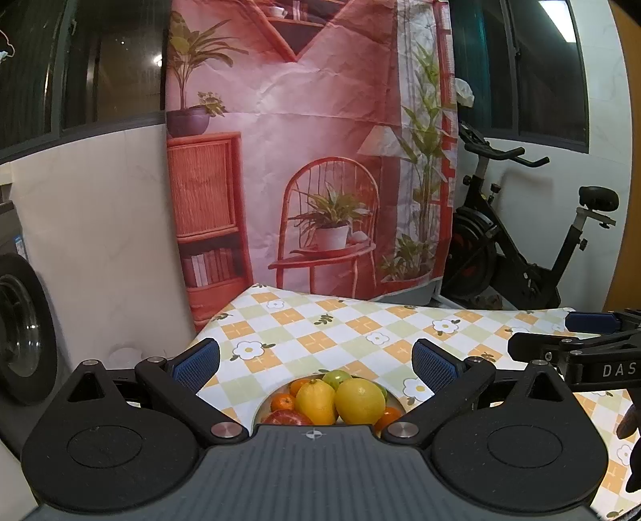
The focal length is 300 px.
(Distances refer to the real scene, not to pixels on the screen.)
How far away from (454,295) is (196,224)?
1.370m

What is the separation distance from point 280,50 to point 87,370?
982 millimetres

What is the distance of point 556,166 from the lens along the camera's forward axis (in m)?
1.088

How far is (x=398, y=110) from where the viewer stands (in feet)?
3.381

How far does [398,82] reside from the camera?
98.5 cm

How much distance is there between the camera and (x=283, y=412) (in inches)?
12.28

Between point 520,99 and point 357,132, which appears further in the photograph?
point 520,99

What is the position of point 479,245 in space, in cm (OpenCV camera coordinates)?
(82.4, -12.7, 133.2)

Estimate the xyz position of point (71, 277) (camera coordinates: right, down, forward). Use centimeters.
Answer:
(-94.1, 2.5, 88.3)

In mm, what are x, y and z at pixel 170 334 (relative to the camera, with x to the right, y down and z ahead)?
(-615, 275, 1165)

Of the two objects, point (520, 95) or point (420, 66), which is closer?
point (420, 66)

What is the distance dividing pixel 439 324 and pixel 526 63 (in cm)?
173.4

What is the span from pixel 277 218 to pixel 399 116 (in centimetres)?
63.9

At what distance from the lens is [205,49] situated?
0.642m

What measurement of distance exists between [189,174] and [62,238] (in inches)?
24.37

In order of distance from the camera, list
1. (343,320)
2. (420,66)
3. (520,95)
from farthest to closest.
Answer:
(520,95)
(420,66)
(343,320)

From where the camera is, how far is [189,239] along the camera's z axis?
81.7cm

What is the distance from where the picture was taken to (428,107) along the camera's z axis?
1.098 metres

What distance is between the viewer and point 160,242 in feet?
3.400

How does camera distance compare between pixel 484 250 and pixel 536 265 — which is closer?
pixel 536 265

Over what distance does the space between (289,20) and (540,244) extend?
1.549m

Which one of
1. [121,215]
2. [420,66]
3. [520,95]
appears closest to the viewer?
[121,215]

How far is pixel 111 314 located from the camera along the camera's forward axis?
3.331 ft
